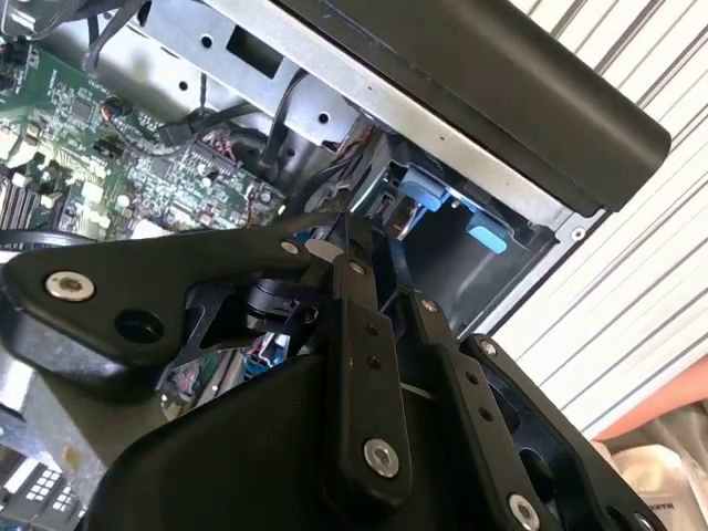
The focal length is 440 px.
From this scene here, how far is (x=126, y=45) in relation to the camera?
27.8 cm

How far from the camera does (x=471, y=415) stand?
0.080 metres

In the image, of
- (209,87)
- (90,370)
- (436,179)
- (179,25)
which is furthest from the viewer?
(209,87)

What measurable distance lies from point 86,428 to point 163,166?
0.275 meters

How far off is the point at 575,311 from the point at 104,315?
0.379 meters

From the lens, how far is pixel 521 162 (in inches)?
5.68

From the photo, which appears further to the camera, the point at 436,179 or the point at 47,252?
the point at 436,179

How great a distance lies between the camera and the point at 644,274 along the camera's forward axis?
1.147 feet

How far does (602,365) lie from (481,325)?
28.5 cm

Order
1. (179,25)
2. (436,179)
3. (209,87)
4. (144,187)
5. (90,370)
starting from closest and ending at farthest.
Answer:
(90,370)
(436,179)
(179,25)
(209,87)
(144,187)

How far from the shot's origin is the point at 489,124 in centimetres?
13.9

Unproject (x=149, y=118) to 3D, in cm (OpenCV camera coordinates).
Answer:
(-13.4, -9.7, 28.8)

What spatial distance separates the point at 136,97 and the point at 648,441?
2.363 feet

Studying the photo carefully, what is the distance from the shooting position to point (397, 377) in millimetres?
82

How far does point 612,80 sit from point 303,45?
0.812ft

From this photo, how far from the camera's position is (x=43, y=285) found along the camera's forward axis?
0.213 ft

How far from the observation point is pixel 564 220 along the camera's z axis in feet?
0.505

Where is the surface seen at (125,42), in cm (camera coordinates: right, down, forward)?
(-14.5, -14.2, 27.8)

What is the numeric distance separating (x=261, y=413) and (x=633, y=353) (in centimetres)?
41.9

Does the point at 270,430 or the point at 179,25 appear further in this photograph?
the point at 179,25

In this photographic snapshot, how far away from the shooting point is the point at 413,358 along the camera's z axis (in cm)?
10.7

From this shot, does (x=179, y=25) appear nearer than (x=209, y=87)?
Yes

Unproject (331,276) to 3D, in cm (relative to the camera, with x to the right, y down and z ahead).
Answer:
(-0.6, 0.3, 11.6)
